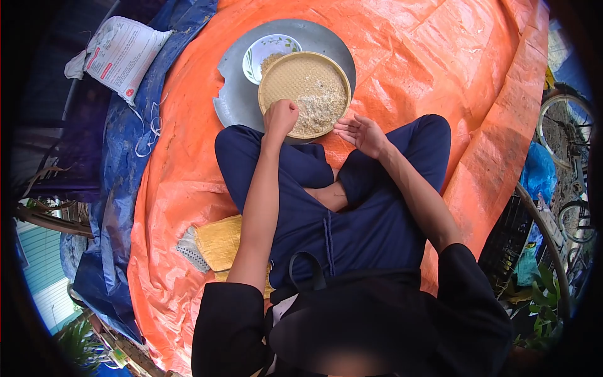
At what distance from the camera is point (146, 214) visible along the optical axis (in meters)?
0.68

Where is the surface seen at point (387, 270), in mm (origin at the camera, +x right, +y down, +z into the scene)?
(153, 172, 327)

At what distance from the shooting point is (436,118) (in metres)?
0.42

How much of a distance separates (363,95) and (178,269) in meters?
1.07

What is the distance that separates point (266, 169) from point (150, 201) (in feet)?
2.35

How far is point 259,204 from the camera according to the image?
0.38m

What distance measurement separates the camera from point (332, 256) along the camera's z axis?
0.35m

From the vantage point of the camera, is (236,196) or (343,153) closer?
(236,196)

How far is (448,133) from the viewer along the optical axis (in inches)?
16.42

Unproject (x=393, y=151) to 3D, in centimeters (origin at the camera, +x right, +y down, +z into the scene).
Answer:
(19.7, -7.2, 41.2)

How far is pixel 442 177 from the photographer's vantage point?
1.326 ft

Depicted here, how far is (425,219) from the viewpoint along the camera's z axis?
334 mm

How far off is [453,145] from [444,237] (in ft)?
1.56

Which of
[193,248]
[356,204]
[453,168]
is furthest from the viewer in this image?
[193,248]

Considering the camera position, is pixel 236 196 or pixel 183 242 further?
pixel 183 242

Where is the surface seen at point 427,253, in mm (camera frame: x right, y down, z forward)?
(329, 199, 436)

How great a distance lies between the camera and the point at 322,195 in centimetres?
52.4

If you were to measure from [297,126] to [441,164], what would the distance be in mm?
419

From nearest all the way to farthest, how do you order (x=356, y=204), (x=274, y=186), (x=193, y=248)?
(x=274, y=186) → (x=356, y=204) → (x=193, y=248)

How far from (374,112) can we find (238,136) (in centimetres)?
43.6

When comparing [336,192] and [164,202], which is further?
[164,202]

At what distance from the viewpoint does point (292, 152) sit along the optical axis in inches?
21.67

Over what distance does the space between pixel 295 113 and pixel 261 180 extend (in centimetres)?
19.9
